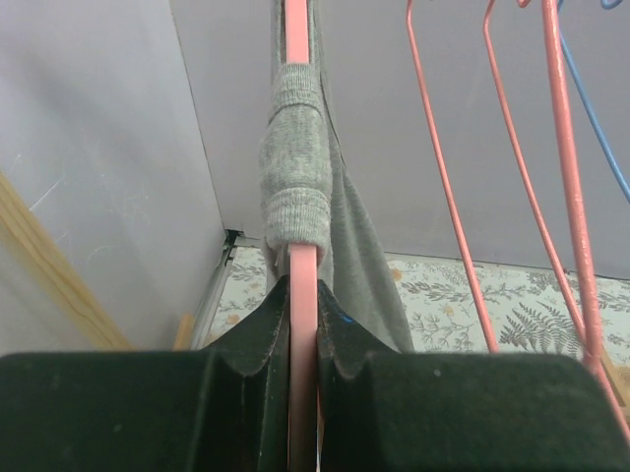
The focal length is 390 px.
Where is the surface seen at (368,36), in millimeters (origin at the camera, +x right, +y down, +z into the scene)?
(75, -246, 465)

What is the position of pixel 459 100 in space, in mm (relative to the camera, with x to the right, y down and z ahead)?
(200, -183, 505)

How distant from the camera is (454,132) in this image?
1.762 ft

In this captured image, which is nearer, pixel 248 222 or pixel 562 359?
pixel 562 359

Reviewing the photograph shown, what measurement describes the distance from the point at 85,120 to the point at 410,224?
50.2cm

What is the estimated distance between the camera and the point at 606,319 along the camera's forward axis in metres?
0.591

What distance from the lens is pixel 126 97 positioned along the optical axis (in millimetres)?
399

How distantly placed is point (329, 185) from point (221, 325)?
1.716 ft

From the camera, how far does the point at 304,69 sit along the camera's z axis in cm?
11.2

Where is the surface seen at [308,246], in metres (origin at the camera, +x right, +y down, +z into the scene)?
(0.000, 0.002, 0.102)

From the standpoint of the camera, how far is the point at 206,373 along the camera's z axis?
36 mm

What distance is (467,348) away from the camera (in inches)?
22.07

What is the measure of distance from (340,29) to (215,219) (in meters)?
0.377

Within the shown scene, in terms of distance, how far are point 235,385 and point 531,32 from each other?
540 mm

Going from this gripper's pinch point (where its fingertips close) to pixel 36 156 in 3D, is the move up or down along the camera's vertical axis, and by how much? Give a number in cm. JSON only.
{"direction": "up", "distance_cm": 8.3}

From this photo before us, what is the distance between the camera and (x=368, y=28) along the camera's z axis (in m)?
0.458

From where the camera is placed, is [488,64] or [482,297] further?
[482,297]

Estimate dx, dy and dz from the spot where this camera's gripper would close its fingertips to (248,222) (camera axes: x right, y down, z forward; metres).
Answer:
(-0.107, -0.049, 0.568)

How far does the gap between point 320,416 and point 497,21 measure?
0.500 meters

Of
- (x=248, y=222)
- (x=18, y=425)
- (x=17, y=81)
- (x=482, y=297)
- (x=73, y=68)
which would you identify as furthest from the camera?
(x=248, y=222)

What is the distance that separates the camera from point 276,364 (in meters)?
0.077

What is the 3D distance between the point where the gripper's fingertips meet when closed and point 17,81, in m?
0.275

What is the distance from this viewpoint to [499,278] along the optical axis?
2.131 feet

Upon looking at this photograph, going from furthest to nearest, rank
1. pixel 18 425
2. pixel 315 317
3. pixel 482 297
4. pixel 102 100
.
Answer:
pixel 482 297
pixel 102 100
pixel 315 317
pixel 18 425

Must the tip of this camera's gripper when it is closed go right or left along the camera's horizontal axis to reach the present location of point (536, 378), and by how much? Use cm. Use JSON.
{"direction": "right", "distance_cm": 2.1}

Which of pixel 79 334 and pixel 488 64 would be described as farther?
pixel 488 64

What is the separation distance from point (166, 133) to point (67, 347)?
0.276 meters
